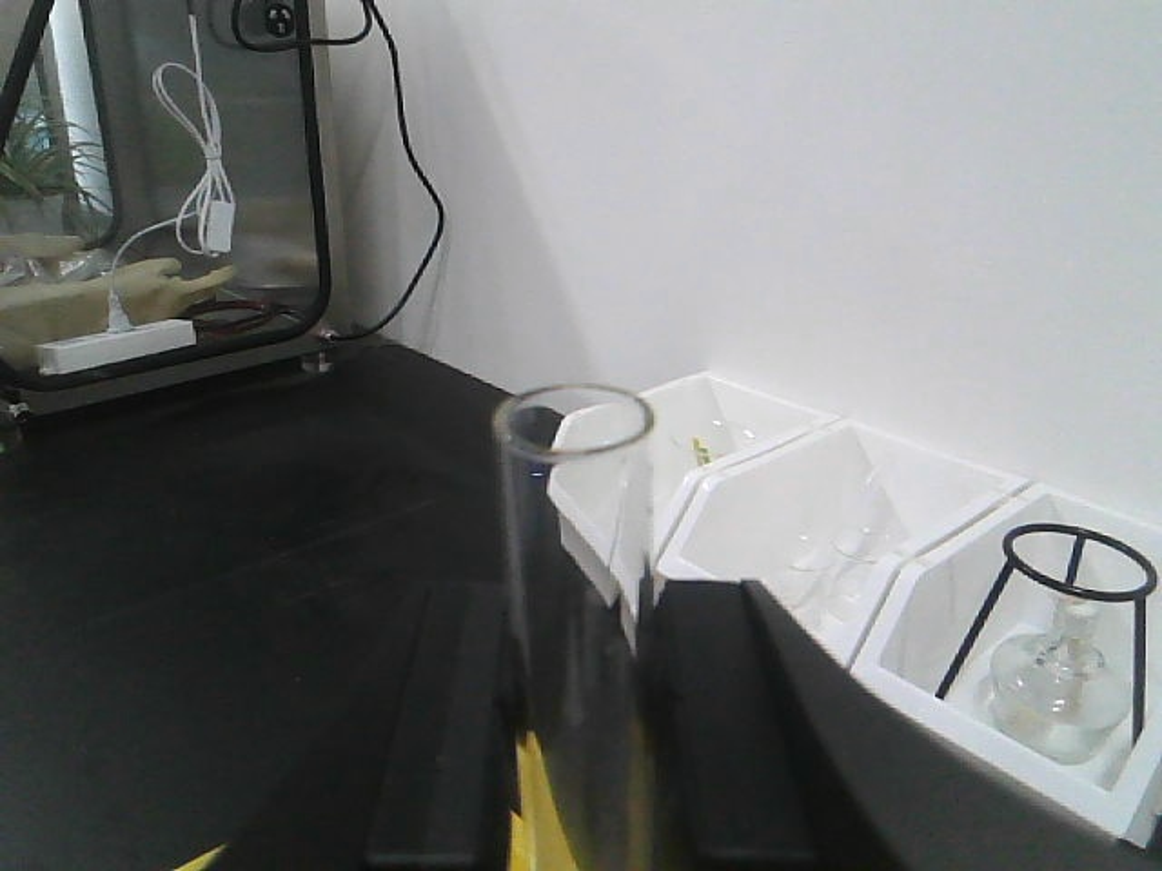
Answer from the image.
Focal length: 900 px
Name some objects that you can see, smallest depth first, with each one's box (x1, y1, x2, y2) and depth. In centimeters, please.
clear glass flask: [991, 595, 1133, 764], 54.9 cm
white plastic bin: [852, 486, 1162, 846], 55.1 cm
white plastic bin: [659, 421, 1026, 666], 75.1 cm
white plastic bin: [548, 372, 835, 602], 85.7 cm
white power strip: [36, 319, 196, 376], 102.4 cm
white coiled cable: [109, 13, 234, 332], 104.8 cm

